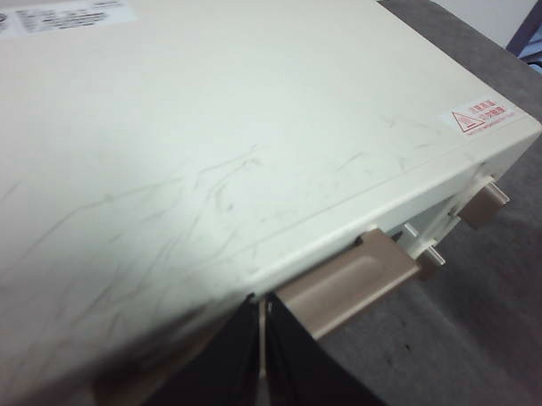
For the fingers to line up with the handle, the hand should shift 3.6 centimeters right.
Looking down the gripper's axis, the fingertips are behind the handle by 3.1 centimeters.
